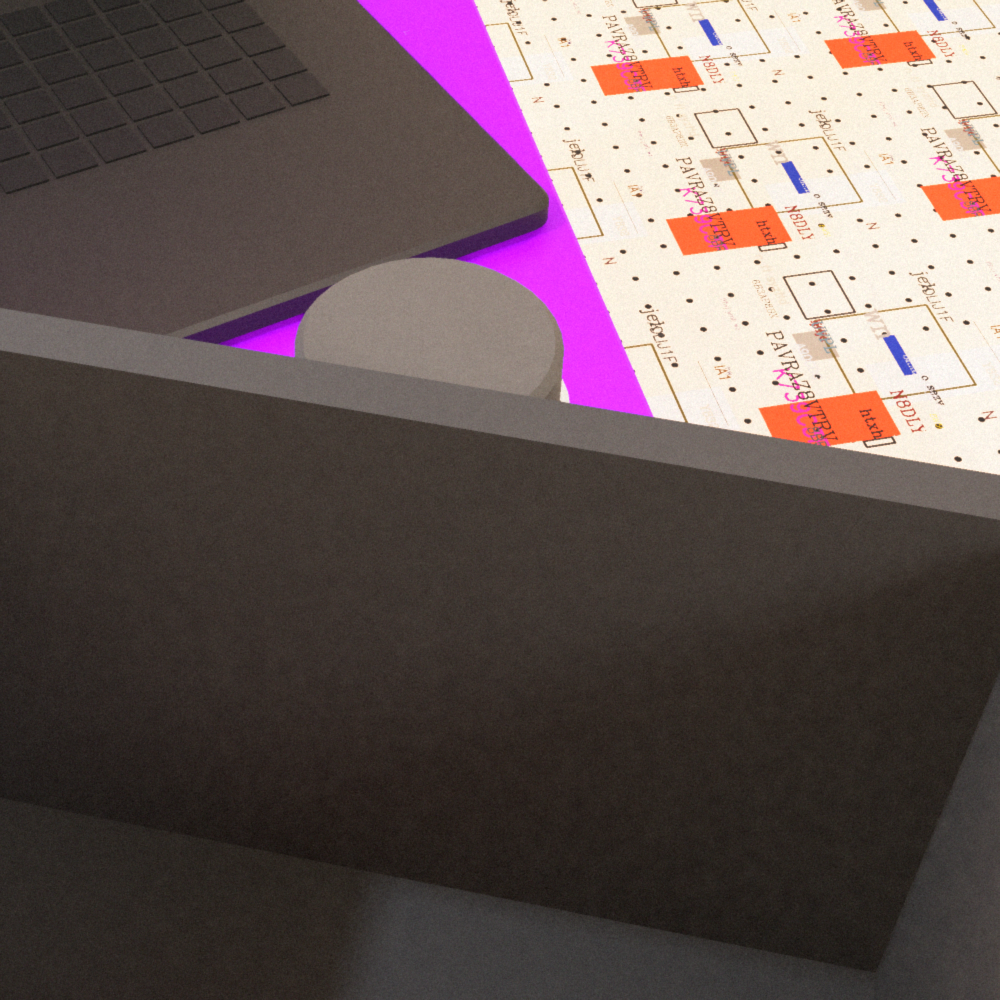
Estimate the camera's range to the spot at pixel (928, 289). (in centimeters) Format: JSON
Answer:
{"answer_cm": 158.9}
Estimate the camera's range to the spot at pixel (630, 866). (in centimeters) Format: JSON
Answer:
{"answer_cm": 41.8}
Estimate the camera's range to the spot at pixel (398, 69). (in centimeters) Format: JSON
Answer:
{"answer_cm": 68.0}
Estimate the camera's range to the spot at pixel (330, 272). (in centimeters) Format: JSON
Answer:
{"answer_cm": 59.5}
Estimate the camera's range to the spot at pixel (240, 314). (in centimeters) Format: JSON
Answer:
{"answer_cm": 58.1}
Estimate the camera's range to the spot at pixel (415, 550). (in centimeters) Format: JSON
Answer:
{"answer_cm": 34.8}
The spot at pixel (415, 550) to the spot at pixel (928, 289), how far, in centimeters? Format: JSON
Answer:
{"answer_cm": 132.3}
